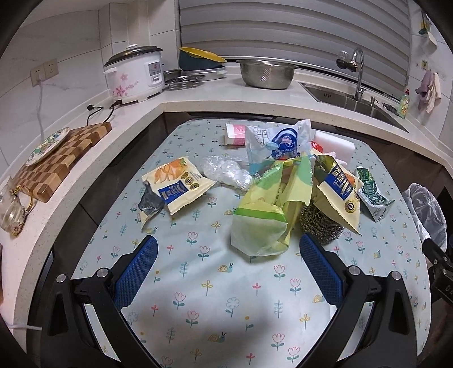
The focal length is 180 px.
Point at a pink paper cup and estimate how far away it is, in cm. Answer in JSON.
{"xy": [235, 134], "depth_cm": 39.6}
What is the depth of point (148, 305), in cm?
17.1
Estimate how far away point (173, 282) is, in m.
0.200
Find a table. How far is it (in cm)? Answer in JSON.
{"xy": [215, 306], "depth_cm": 17.7}
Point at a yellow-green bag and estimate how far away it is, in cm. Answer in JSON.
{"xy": [263, 218], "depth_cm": 18.7}
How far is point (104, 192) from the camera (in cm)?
35.0
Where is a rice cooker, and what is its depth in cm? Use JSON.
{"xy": [134, 76], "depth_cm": 48.9}
